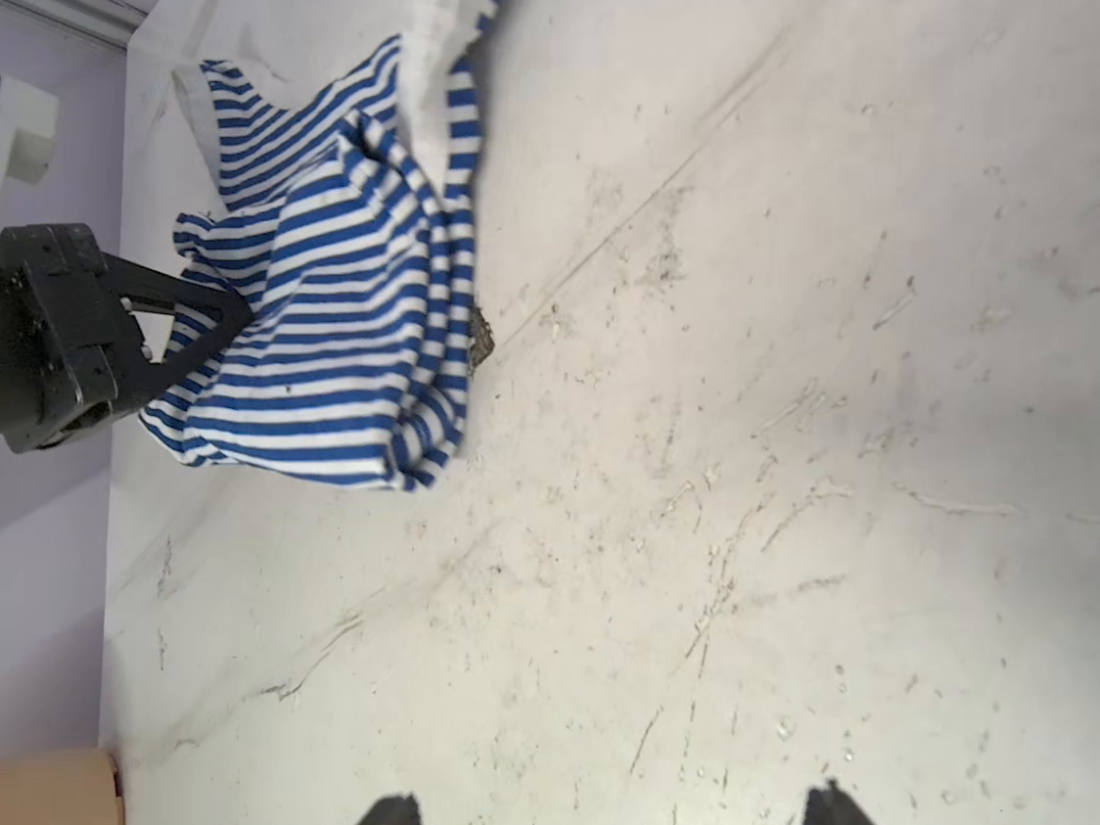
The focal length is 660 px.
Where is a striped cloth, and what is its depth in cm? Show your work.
Position in the image: (343, 246)
Edges: (294, 476), (352, 69)
Size in pixels = √((352 - 294)² + (476 - 69)²) = 411 px
Physical size ≈ 16.9 cm
Depth = focal length · physical size / size in pixels = 660 · 16.9 / 411 = 27.1 cm
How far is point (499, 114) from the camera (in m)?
0.231
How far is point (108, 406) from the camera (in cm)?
26.0
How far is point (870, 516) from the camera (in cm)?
14.3
